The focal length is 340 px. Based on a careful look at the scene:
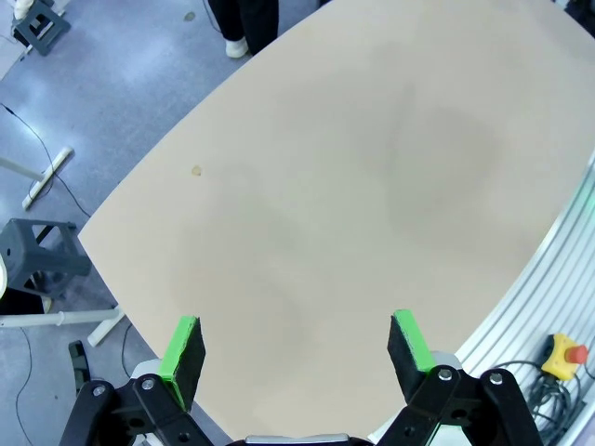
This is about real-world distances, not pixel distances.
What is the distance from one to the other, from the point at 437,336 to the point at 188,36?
1.975m

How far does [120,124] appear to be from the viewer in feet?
5.369

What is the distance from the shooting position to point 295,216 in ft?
1.679

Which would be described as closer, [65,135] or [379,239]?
[379,239]

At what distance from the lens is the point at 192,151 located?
55.3 centimetres

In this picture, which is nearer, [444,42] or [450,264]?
[450,264]

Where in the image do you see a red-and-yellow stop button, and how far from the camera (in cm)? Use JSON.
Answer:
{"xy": [569, 356], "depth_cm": 46.4}

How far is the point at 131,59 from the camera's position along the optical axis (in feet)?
5.651

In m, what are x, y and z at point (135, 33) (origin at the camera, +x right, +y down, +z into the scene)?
(-1.047, -1.275, 1.766)

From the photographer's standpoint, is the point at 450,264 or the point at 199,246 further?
the point at 199,246

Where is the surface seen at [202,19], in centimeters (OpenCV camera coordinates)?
(-56.3, -125.9, 170.4)

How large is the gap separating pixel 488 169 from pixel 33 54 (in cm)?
326.3

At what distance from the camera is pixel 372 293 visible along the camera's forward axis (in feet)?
1.573

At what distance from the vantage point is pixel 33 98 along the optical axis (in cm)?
182.0

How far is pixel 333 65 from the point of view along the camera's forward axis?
55.2 centimetres

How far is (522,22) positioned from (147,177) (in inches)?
33.90

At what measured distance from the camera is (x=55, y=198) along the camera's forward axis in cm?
162.1

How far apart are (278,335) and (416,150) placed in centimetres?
35.9
